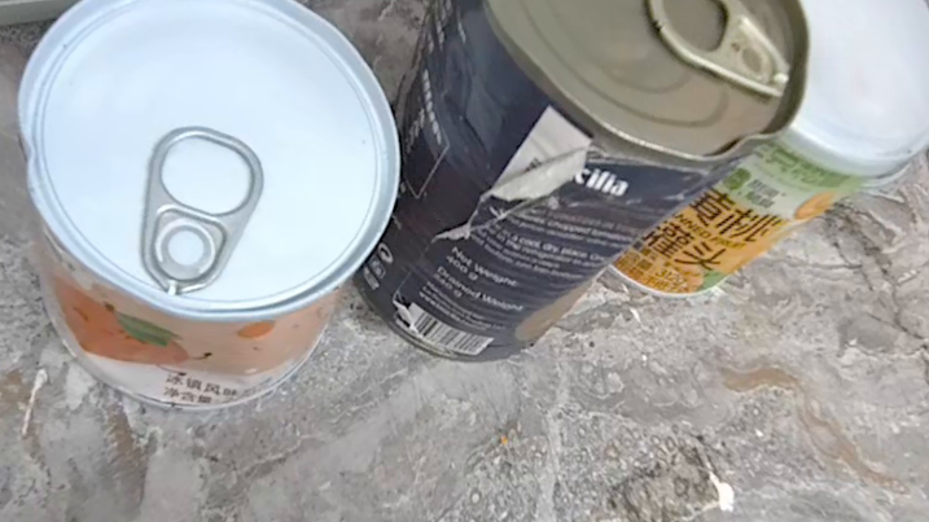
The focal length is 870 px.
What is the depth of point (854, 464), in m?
0.284
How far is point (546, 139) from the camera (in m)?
0.161
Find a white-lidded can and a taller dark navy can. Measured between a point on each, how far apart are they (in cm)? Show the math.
White-lidded can: pixel (200, 110), depth ≈ 17.9 cm
Taller dark navy can: pixel (614, 45), depth ≈ 16.3 cm
Difference across the image ≈ 8.2 cm
Depth difference = 17.9 − 16.3 = 1.6 cm
Distance = √(difference across the image² + depth difference²) = √(8.2² + 1.6²) = 8.4 cm
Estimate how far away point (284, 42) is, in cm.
19.0
